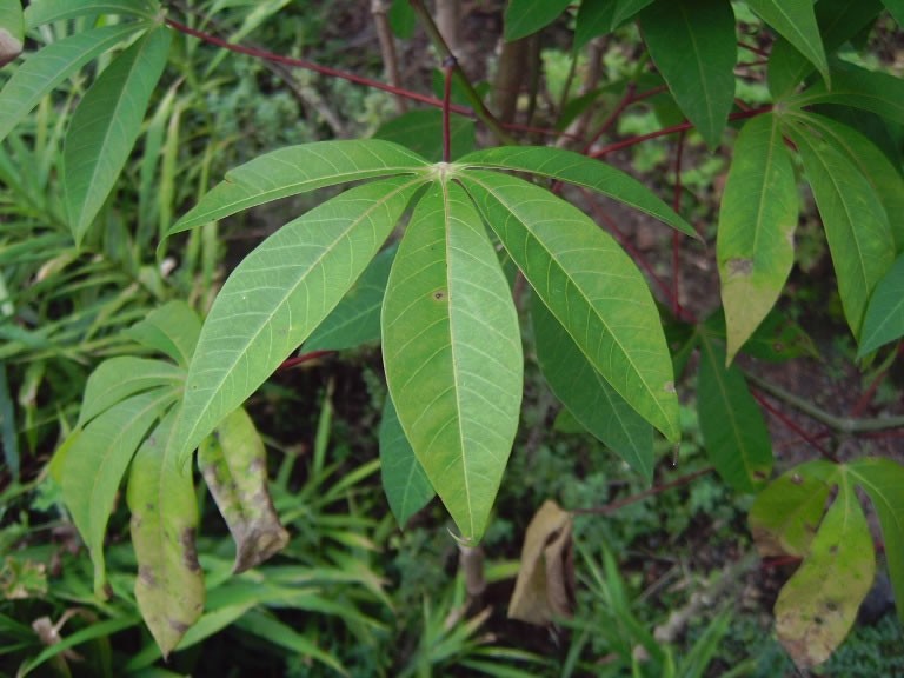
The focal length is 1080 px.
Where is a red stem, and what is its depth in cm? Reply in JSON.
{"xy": [314, 67], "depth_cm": 58.9}
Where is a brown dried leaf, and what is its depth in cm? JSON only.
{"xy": [243, 489], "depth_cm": 53.2}
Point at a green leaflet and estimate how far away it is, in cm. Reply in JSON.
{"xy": [453, 353], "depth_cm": 39.9}
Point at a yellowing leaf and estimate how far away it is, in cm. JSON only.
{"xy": [755, 227], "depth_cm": 48.6}
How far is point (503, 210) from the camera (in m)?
0.434
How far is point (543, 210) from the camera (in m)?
0.430
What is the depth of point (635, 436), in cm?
53.6
